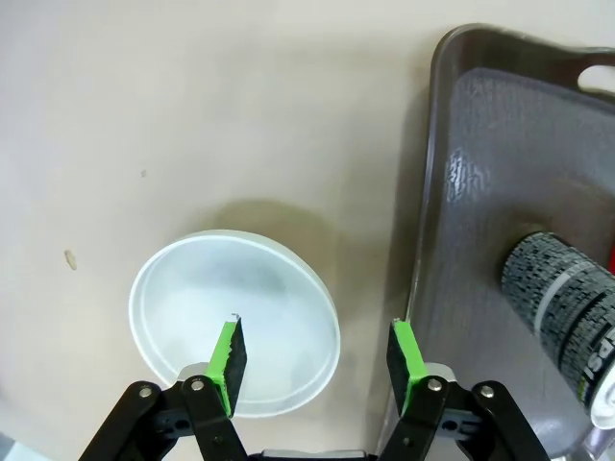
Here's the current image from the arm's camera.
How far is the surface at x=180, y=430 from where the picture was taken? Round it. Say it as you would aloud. nine centimetres
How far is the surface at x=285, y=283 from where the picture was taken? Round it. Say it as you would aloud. twenty-one centimetres
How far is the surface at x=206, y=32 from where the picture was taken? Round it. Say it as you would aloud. sixteen centimetres
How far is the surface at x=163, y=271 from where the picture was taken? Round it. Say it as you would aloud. eighteen centimetres
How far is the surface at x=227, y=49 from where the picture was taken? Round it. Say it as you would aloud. seventeen centimetres
